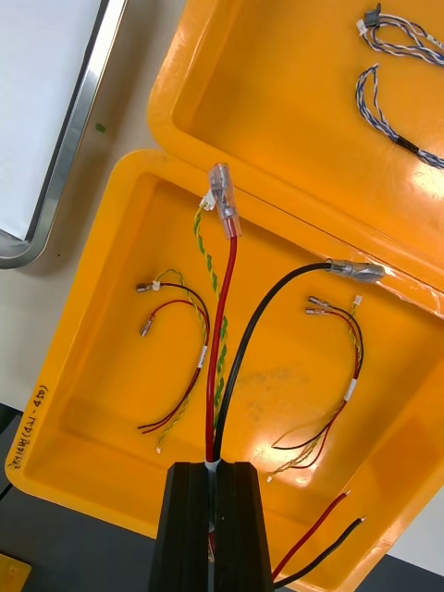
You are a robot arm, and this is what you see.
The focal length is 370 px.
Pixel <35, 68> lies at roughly 27 cm from the camera.
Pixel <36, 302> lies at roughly 33 cm from the camera.
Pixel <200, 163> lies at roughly 23 cm from the camera.
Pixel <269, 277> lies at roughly 32 cm from the camera.
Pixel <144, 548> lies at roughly 146 cm from the camera.
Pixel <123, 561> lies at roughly 149 cm from the camera.
